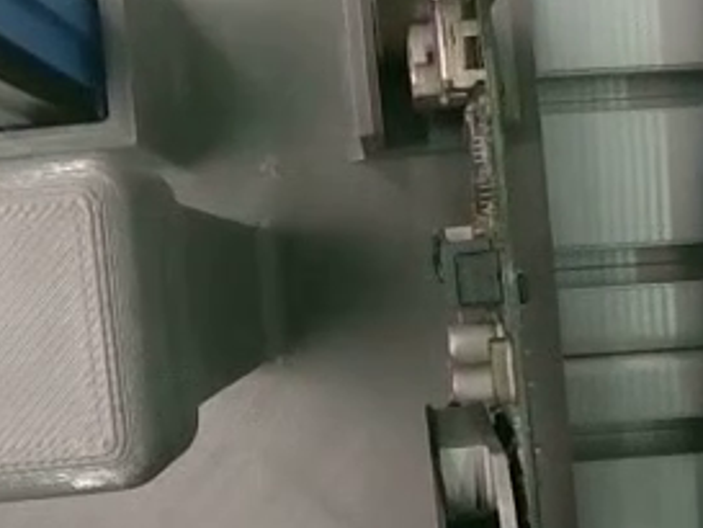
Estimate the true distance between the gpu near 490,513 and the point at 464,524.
~0.4 cm.
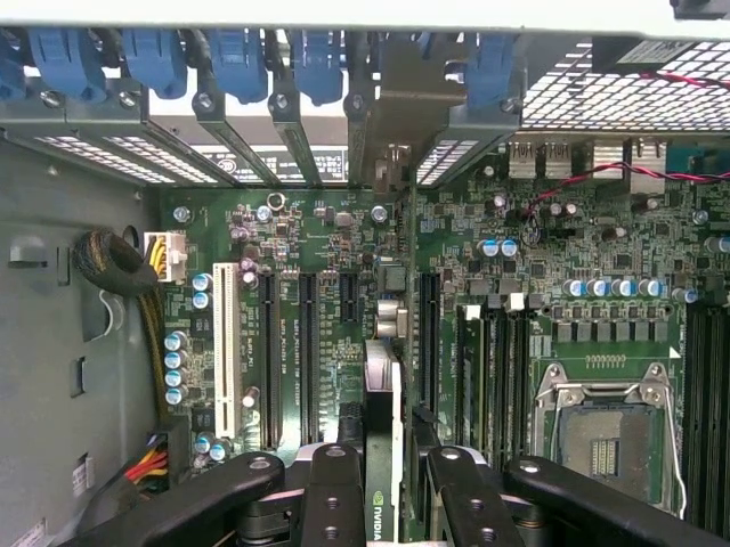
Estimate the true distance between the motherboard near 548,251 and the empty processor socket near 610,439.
~10.6 cm.
